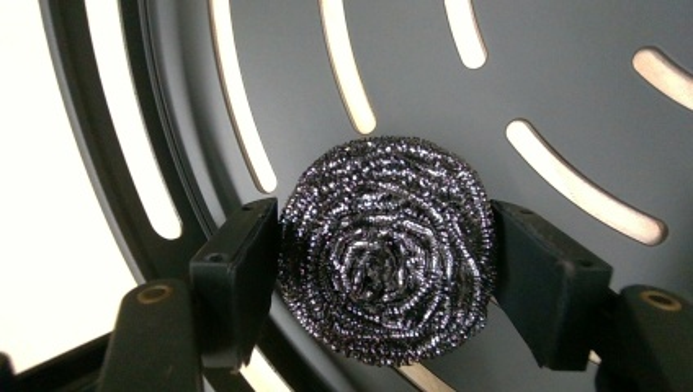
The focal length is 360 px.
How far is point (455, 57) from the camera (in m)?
0.114
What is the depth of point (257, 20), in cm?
12.4
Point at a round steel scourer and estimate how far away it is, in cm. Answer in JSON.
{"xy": [388, 271], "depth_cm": 7.1}
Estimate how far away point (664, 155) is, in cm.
10.6
